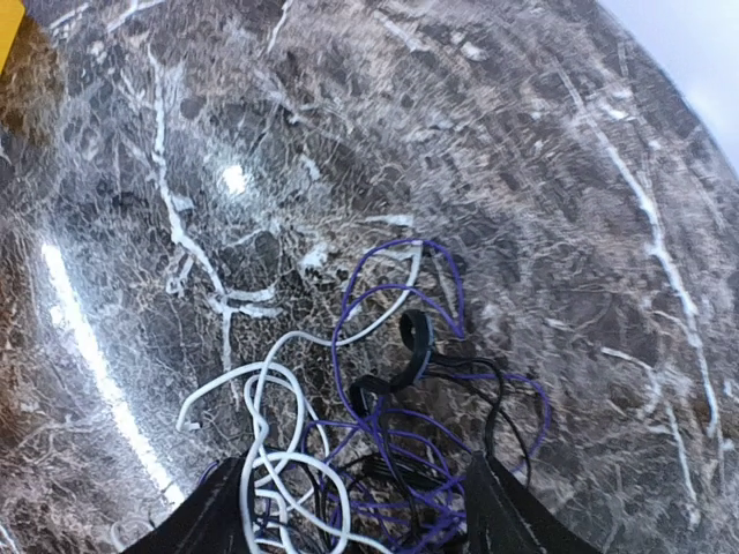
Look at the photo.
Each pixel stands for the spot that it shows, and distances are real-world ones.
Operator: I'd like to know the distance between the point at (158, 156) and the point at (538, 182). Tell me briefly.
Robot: 0.208 meters or so.
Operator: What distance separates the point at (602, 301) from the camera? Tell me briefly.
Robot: Roughly 0.188 meters from the viewpoint.
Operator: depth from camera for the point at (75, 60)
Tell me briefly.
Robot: The point at (75, 60) sits about 0.200 meters away.
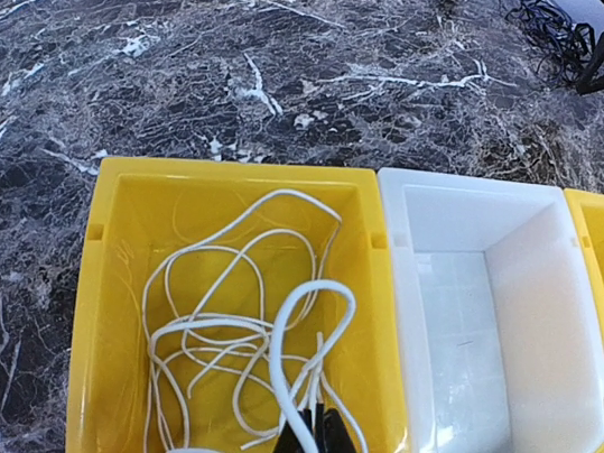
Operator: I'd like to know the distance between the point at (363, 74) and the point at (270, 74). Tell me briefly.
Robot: 0.079 meters or so.
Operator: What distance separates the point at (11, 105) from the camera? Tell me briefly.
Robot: Roughly 0.233 meters from the viewpoint.
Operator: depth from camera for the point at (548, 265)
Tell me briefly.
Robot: The point at (548, 265) sits about 0.187 meters away.
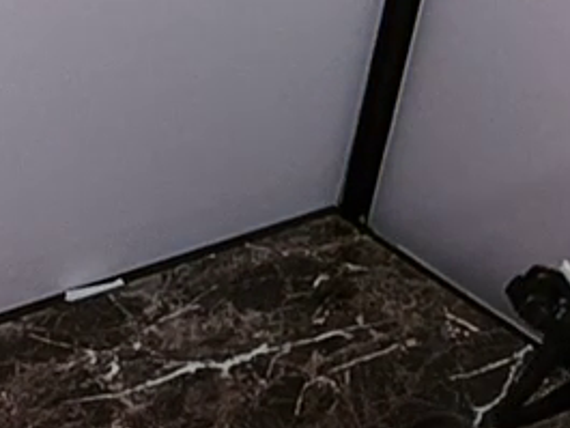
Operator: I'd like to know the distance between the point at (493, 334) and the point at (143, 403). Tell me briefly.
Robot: 0.362 meters or so.
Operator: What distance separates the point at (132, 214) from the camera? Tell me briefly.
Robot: Roughly 0.737 meters from the viewpoint.
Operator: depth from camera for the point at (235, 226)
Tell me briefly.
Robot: The point at (235, 226) sits about 0.852 meters away.
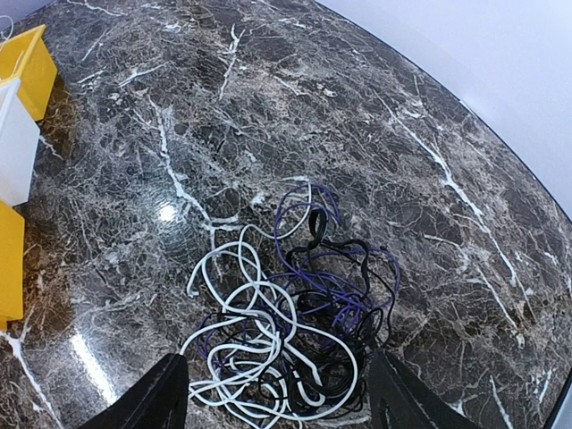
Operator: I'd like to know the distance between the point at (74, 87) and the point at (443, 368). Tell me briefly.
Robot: 0.518 meters or so.
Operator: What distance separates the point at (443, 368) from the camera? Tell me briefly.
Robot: Roughly 0.214 meters from the viewpoint.
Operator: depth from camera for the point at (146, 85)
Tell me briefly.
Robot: The point at (146, 85) sits about 0.322 meters away.
